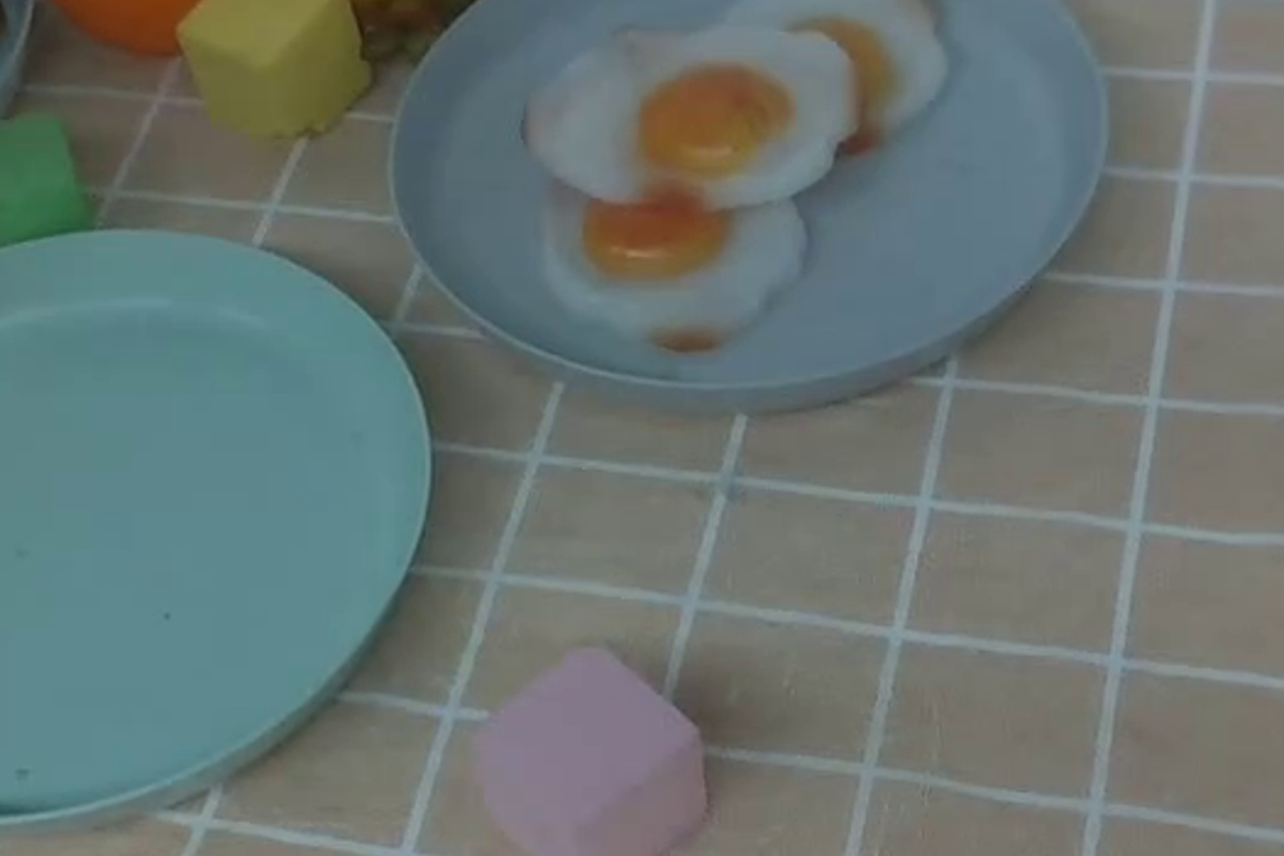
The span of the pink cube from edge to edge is 4.6 centimetres.
